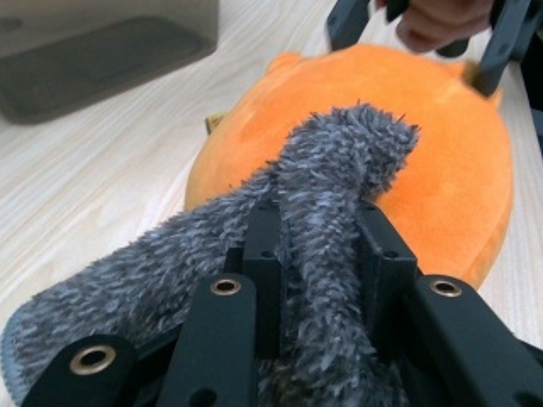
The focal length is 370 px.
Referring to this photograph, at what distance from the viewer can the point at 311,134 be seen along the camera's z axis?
100mm

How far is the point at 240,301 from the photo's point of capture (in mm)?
65

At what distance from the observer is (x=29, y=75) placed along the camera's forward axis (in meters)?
0.246

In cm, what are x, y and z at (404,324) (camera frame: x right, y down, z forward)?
(2.6, 2.4, 7.1)

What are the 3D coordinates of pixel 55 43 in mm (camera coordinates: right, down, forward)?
(-142, -105, 244)

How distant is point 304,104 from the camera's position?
0.134 m

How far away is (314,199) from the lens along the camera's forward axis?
91mm

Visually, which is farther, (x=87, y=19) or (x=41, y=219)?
(x=87, y=19)

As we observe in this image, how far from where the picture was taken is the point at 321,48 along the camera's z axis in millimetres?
364

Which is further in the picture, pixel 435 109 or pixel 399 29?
pixel 399 29

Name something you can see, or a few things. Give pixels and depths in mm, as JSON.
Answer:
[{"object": "plush", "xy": [430, 170], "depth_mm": 115}]

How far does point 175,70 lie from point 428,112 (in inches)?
10.05

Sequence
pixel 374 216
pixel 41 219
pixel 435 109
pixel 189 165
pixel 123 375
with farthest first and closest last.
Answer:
pixel 189 165 → pixel 41 219 → pixel 435 109 → pixel 374 216 → pixel 123 375

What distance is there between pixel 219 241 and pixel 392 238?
42mm

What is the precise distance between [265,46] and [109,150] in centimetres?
19.2

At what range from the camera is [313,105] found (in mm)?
132

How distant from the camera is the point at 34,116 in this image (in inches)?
10.46

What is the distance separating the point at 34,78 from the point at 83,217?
11.2cm
